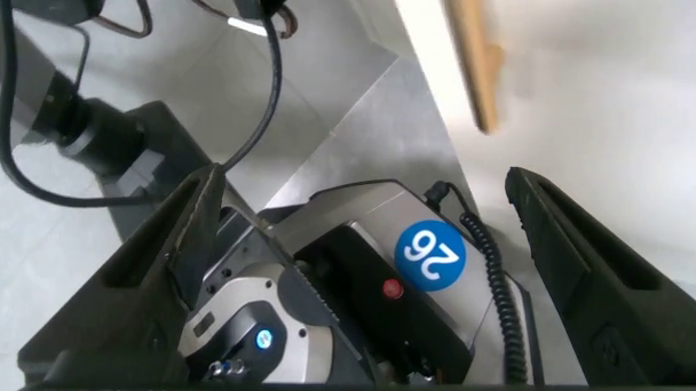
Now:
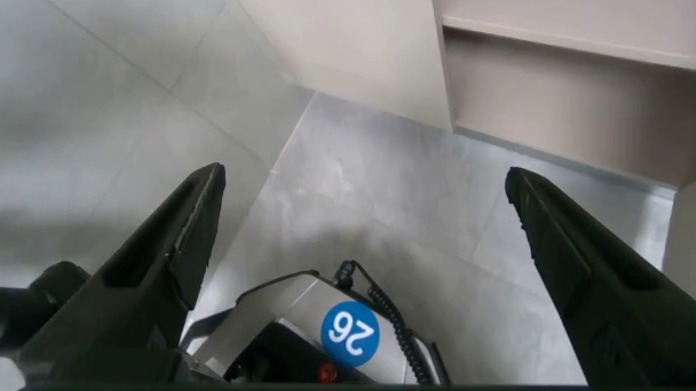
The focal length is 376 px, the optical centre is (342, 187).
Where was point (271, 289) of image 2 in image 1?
[350, 192]
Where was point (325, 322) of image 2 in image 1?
[403, 237]
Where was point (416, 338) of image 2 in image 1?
[504, 280]
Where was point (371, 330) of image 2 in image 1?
[455, 257]
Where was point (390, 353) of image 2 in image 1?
[472, 286]
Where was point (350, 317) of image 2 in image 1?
[434, 238]
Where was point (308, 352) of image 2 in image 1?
[376, 264]
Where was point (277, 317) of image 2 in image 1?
[350, 220]
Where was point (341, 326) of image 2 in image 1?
[421, 245]
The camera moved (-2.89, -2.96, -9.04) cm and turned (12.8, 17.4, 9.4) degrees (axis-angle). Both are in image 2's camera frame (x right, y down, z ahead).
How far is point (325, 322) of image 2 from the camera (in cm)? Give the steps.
In image 1: (403, 237)
Lens distortion: small
Corrected for the turn = (403, 237) rotated by (-12.8, -17.4, -9.4) degrees = (303, 324)
Shift in x = 303 − 325 = -22 px
Pixels from centre = 303 − 342 = -39 px
Depth = (focal length × move right − pixels from centre × move ahead) / shift = (376 × (-2.89) − (-39) × (-9.04)) / (-22) = (-1086.64 − 352.56) / (-22) = -1439.2 / (-22) = 65.4 cm
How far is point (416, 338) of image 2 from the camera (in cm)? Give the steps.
In image 1: (504, 280)
Lens distortion: small
Corrected for the turn = (504, 280) rotated by (-12.8, -17.4, -9.4) degrees = (407, 344)
Shift in x = 407 − 416 = -9 px, too small to triangulate
Depth ≈ 62.4 cm
